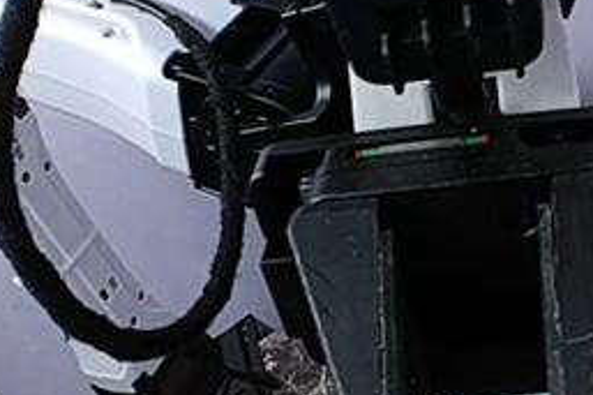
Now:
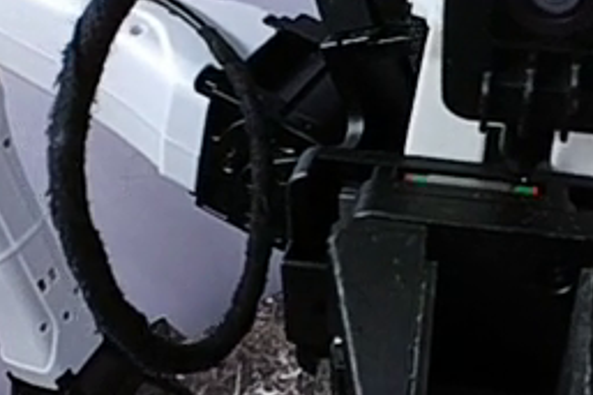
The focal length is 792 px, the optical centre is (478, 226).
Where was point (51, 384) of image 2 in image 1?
[129, 389]
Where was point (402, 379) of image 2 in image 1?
moved
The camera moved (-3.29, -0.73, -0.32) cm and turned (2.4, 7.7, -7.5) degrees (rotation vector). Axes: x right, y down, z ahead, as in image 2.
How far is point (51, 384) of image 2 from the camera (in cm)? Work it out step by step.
Same point in image 1: (129, 389)
Lens distortion: too large to triangulate
Estimated depth: about 43.8 cm
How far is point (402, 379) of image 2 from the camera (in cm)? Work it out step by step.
Same point in image 1: it moved, so can't triangulate
Estimated depth: about 13.6 cm
